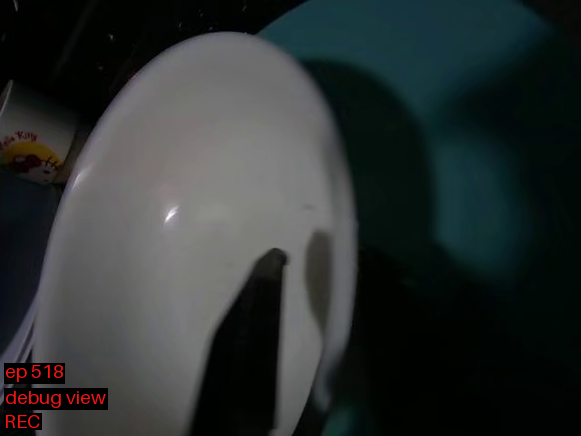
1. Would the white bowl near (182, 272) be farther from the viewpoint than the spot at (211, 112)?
yes
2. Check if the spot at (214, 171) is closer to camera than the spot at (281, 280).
no
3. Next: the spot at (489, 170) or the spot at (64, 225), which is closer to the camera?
the spot at (489, 170)
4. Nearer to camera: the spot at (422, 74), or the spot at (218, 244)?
the spot at (422, 74)
